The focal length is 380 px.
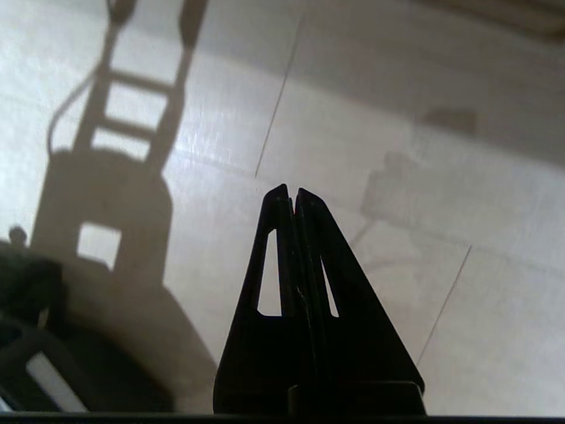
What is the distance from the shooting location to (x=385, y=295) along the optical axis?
0.495m

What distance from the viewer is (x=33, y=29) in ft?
1.475

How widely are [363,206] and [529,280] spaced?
0.225m

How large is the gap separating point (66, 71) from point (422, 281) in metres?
0.521

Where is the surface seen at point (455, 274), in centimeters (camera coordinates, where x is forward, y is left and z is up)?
(48.4, -21.6, -7.8)

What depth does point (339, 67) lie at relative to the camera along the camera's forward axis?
0.443 m

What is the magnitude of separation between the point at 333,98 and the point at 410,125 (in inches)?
3.75

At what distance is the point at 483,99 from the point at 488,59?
42mm

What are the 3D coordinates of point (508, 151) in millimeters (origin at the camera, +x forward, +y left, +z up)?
(451, -262, 70)

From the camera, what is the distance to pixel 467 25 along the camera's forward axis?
1.395 ft

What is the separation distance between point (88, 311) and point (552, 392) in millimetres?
635

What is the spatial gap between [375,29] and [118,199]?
0.378 meters

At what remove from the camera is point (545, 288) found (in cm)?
48.1

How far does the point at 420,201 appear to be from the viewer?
0.468 meters

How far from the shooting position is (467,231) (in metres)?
0.472

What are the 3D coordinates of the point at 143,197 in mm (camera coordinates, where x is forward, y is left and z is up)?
(486, 182, 19)

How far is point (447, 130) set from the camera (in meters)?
0.450

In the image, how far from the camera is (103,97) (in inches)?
18.23
